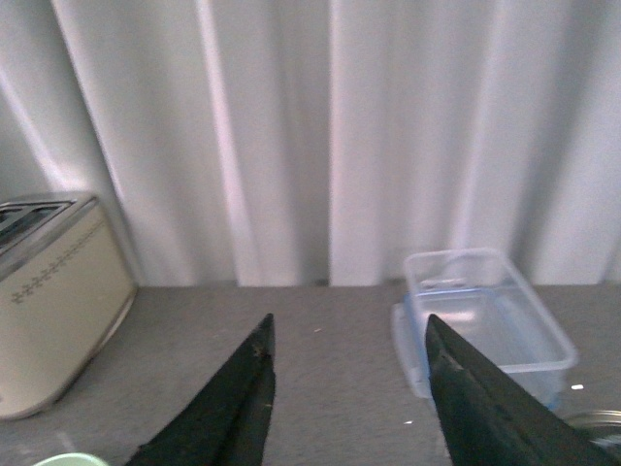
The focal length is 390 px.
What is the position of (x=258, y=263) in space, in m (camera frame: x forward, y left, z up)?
(0.575, 0.078, -0.038)

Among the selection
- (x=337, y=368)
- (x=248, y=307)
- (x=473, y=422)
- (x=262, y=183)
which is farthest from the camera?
(x=248, y=307)

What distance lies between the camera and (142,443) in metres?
0.388

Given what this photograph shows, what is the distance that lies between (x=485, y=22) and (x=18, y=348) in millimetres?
587

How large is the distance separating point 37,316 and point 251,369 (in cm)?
42.3

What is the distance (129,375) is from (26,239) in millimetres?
195

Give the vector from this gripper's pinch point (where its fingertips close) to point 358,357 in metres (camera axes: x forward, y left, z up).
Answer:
(0.365, -0.050, -0.122)

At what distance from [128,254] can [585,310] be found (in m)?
0.644

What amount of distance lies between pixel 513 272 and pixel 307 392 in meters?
0.302

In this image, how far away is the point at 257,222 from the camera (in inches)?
21.19

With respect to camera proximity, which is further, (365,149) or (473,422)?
(365,149)

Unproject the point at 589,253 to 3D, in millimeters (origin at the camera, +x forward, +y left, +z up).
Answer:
(520, -378, -22)

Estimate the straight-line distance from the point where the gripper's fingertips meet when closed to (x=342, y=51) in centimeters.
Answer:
38.6

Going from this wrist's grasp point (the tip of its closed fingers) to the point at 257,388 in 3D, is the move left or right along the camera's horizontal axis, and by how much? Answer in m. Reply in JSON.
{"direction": "left", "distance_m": 0.019}

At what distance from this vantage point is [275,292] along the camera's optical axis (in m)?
0.592

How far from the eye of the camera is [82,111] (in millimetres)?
477

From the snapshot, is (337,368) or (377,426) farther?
(337,368)

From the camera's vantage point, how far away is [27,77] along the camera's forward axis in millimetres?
447

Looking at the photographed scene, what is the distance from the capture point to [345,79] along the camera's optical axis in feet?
1.409

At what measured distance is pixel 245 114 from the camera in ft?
1.493

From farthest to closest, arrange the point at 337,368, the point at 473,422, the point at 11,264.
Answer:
1. the point at 337,368
2. the point at 11,264
3. the point at 473,422

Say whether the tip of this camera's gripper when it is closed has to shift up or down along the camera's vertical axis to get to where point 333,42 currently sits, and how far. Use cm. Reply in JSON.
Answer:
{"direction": "up", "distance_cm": 23.0}

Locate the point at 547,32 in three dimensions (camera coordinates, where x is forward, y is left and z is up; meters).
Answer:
(0.407, -0.252, 0.219)

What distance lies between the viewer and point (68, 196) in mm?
510

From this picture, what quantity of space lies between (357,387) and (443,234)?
0.800 feet

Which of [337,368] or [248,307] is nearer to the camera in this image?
[337,368]

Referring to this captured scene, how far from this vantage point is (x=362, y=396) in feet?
1.369
